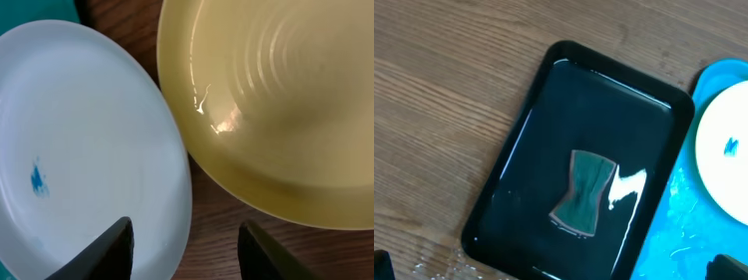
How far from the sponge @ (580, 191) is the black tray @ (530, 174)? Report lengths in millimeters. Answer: 65
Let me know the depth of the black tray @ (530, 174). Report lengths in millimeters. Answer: 390
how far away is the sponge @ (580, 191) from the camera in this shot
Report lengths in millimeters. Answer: 391
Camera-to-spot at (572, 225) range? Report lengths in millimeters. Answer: 383
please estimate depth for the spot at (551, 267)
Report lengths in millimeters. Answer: 374
